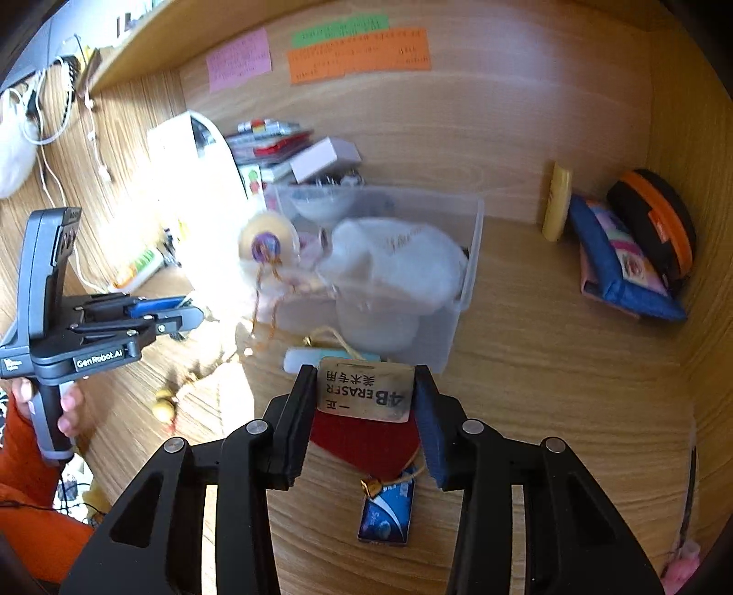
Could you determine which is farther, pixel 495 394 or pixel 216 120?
pixel 216 120

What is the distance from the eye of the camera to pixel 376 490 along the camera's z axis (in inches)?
5.18

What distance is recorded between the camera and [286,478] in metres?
0.061

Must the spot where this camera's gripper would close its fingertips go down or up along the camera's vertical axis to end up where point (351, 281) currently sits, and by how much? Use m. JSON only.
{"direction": "up", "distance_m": 0.050}

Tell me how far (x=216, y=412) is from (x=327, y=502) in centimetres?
11.1

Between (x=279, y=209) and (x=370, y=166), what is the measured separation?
0.149m

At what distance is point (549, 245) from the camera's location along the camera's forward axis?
303mm

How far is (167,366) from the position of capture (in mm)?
225

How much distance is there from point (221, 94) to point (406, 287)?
0.507 meters

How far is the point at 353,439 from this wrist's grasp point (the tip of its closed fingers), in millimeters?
54

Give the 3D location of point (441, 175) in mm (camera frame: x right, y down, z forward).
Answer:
(110, -180, 359)

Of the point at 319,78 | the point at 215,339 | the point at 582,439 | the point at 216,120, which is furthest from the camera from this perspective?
the point at 216,120

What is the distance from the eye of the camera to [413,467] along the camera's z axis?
0.476ft

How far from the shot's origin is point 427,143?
0.335 m

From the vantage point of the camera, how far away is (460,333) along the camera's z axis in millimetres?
222

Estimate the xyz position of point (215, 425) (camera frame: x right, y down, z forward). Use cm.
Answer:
(-11.1, 9.2, 17.8)

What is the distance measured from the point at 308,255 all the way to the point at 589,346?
0.270 metres

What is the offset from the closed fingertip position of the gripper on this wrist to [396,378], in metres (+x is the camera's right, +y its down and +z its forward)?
(0.012, -0.007, -0.019)

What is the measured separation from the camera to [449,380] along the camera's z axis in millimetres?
191

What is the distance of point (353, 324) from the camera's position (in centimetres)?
19.4

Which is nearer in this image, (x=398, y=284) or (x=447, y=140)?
(x=398, y=284)

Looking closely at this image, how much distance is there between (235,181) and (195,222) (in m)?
0.133

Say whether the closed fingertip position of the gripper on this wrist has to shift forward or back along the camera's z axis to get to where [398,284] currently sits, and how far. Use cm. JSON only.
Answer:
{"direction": "forward", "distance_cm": 2.3}

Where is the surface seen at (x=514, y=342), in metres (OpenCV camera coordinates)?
(0.123, 0.031, 0.206)

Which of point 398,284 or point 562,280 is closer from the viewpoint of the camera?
point 398,284

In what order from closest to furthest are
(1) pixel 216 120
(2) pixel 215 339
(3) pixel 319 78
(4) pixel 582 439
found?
(4) pixel 582 439 → (2) pixel 215 339 → (3) pixel 319 78 → (1) pixel 216 120

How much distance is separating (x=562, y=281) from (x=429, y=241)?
193mm
